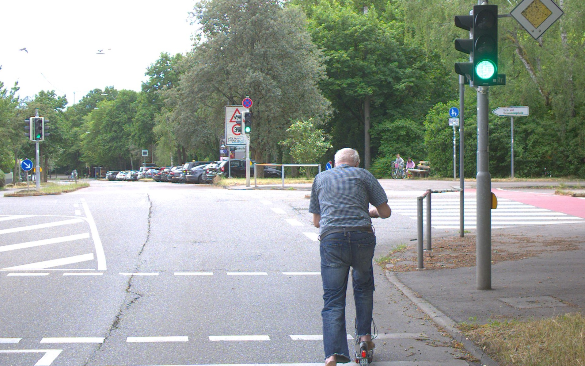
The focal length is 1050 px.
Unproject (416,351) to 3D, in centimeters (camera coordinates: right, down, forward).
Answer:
(99, 134, 844)

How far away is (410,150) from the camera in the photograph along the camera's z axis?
59.2 meters

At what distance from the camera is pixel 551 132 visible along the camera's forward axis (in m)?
42.7

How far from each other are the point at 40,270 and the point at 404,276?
480cm

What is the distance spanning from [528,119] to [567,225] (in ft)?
72.5

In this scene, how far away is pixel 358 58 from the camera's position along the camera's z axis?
2350 inches

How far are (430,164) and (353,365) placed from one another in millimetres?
51812

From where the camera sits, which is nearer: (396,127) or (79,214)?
(79,214)

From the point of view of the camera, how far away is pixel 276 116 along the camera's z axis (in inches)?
1973

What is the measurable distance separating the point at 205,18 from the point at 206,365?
4651cm

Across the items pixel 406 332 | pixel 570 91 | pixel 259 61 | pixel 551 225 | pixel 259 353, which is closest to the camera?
pixel 259 353

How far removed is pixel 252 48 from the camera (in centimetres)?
5053

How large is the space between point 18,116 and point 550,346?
58.5 m

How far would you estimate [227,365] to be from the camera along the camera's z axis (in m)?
7.84

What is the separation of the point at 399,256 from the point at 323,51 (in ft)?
128

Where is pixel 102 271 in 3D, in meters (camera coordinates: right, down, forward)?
(-2.51, 1.16, 13.86)

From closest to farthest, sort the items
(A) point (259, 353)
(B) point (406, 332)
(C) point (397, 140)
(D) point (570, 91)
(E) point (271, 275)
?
(A) point (259, 353), (B) point (406, 332), (E) point (271, 275), (D) point (570, 91), (C) point (397, 140)

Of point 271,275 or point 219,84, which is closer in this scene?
point 271,275

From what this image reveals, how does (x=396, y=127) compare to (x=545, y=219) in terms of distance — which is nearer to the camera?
(x=545, y=219)

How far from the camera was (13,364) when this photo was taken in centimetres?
780

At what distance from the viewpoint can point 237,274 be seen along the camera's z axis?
13.8m

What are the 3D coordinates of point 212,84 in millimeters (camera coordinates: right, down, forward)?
(-3942, -4822, 51904)

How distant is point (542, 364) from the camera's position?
22.8 feet
